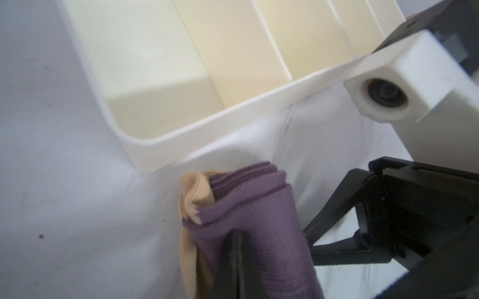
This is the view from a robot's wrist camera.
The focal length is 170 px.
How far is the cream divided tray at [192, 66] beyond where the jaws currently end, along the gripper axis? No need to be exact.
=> 0.08 metres
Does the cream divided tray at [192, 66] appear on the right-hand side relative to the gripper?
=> no
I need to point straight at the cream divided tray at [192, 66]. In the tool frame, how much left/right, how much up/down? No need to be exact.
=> left by 0.03 metres / up by 0.08 metres
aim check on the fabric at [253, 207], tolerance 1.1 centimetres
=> no
